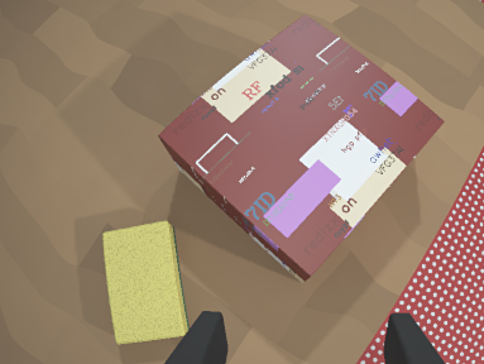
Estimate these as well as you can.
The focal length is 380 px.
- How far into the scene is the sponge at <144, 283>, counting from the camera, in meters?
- 0.327 m, roughly.
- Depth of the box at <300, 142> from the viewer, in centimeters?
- I'd estimate 29.6 cm.
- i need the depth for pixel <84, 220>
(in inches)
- About 14.9 in.
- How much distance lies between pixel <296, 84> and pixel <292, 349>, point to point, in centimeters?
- Straight line: 23.9 cm.
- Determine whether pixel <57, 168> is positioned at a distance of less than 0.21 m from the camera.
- No.
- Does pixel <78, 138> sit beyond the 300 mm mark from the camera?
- Yes.
